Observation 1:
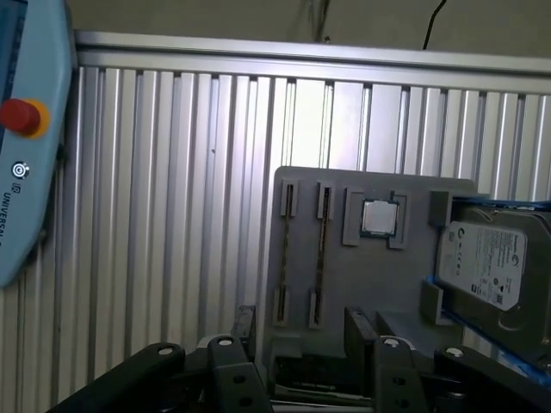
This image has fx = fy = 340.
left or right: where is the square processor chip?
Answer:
right
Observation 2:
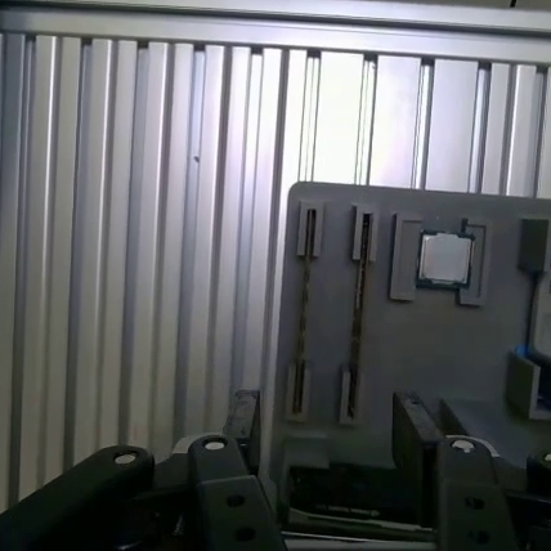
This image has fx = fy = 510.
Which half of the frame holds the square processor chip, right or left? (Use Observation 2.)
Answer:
right
